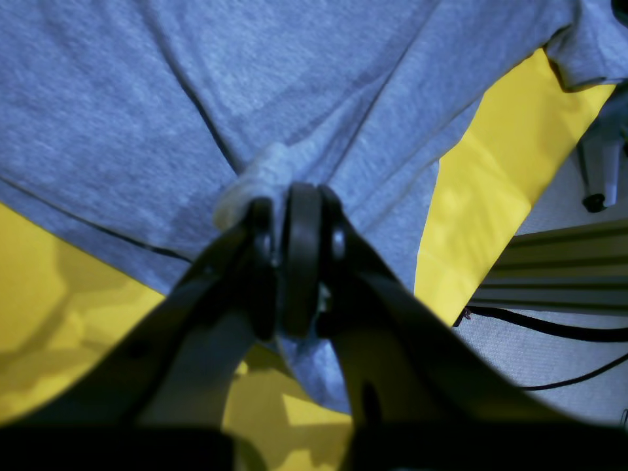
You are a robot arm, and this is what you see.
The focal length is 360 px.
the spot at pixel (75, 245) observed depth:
8 inches
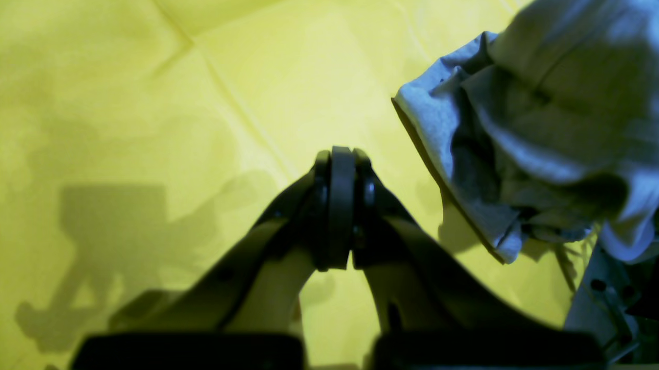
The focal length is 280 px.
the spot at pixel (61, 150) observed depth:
6 inches
